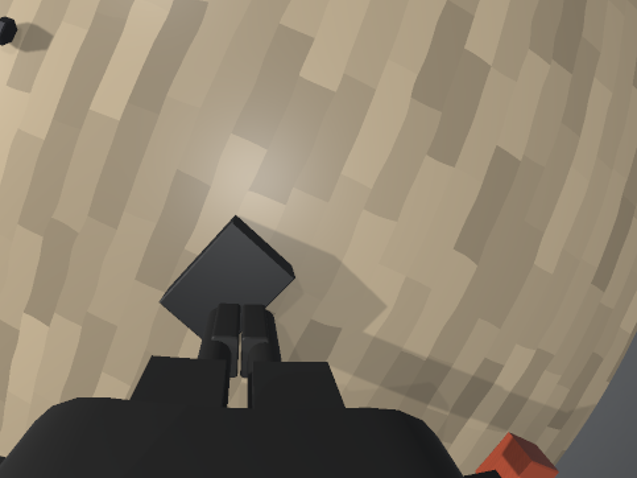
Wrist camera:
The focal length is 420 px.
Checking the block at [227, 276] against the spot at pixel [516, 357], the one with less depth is the block at [227, 276].
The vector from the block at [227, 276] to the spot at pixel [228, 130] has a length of 2.5 inches.
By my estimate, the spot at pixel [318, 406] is 3.6 inches from the camera.
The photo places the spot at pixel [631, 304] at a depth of 9.0 inches.
